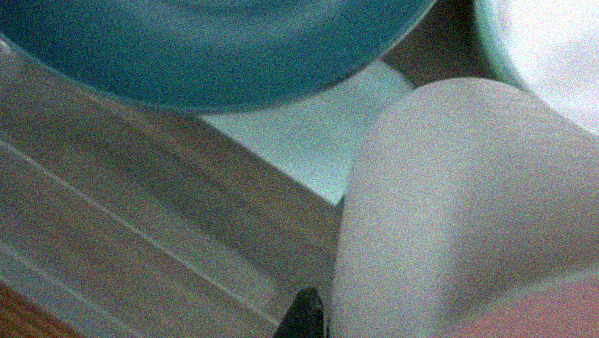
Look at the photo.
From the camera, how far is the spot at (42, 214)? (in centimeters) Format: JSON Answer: {"answer_cm": 25.9}
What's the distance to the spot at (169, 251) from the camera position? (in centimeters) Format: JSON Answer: {"answer_cm": 26.0}
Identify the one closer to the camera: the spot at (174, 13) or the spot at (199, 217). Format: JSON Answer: {"answer": "spot at (174, 13)"}
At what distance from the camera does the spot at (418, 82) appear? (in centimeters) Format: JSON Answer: {"answer_cm": 24.7}
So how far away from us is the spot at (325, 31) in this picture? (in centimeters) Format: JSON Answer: {"answer_cm": 21.2}
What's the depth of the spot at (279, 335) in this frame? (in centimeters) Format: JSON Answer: {"answer_cm": 7.6}
